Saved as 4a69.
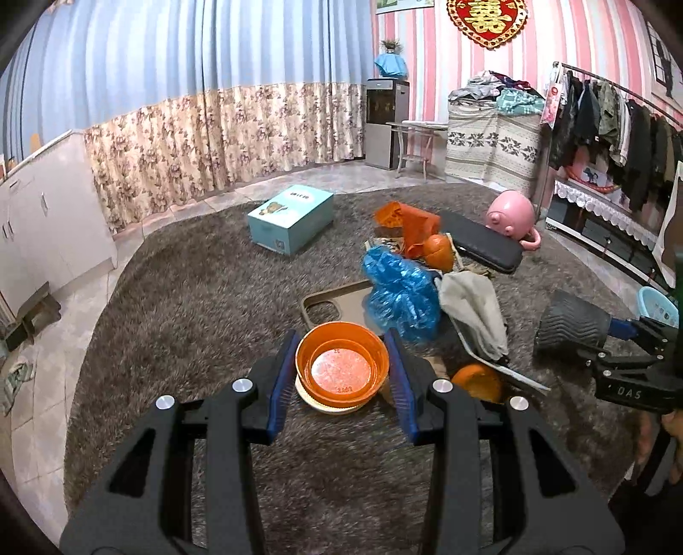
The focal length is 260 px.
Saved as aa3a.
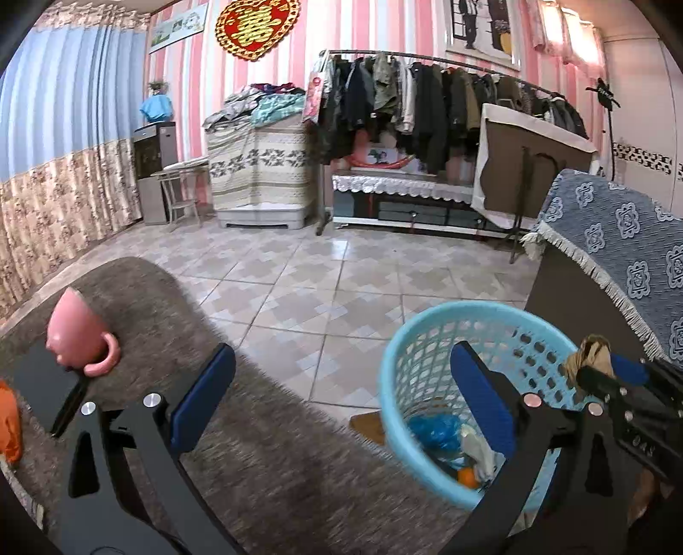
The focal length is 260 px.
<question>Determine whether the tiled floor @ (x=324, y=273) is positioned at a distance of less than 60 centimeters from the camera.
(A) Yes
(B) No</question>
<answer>B</answer>
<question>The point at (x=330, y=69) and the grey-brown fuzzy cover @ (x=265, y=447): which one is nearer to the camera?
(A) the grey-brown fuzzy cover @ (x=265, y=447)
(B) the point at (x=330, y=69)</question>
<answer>A</answer>
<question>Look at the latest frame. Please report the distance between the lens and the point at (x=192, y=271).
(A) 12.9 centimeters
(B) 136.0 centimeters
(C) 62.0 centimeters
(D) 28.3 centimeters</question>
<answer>B</answer>
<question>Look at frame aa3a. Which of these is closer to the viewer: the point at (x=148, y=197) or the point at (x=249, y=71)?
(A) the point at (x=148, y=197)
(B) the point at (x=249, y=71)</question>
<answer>B</answer>
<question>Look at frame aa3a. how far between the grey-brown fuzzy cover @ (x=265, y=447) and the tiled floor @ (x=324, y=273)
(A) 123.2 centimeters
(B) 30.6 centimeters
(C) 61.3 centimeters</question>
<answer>A</answer>
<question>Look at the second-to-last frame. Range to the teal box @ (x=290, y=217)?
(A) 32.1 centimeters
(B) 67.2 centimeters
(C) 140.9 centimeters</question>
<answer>A</answer>
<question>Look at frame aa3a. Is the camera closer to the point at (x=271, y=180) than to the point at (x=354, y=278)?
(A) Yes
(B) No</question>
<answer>B</answer>
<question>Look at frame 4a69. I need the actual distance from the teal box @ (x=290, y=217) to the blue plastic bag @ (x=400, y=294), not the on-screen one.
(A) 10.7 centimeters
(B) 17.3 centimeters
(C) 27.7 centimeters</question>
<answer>B</answer>
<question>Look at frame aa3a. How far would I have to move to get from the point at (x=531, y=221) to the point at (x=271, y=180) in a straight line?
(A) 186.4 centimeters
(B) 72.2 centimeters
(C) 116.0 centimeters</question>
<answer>A</answer>
